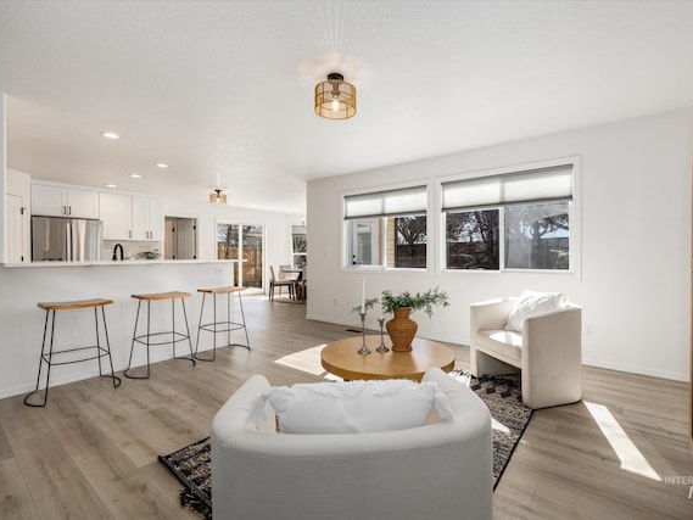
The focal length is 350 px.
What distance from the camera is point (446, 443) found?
0.83 meters

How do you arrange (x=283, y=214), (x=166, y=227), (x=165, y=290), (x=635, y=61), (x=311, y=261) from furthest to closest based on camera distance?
(x=283, y=214)
(x=166, y=227)
(x=311, y=261)
(x=165, y=290)
(x=635, y=61)

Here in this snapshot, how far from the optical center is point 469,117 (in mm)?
3335

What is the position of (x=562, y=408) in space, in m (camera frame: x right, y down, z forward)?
(1.63, 1.12, 2.56)

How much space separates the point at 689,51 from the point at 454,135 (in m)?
1.95

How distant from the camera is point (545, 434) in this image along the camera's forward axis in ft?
7.16

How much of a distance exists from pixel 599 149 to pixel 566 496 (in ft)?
10.8

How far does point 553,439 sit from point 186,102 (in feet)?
12.5

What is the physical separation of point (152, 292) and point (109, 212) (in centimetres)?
430

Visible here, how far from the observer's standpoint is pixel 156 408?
270 centimetres

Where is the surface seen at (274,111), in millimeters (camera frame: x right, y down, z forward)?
(-662, -1386, 3287)

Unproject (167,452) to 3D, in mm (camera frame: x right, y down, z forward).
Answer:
(-1037, 1121, 2083)

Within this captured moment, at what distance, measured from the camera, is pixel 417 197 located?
16.3ft

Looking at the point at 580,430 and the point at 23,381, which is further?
the point at 23,381

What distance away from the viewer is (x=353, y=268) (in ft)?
18.6

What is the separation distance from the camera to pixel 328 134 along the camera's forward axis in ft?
12.7

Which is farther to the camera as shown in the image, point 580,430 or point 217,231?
point 217,231

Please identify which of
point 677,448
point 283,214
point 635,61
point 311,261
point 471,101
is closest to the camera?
point 677,448

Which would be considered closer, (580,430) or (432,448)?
(432,448)

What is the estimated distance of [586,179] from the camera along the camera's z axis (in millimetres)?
3535

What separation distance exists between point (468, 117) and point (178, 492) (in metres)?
3.60

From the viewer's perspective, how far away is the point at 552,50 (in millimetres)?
2226

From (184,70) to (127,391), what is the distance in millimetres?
2643
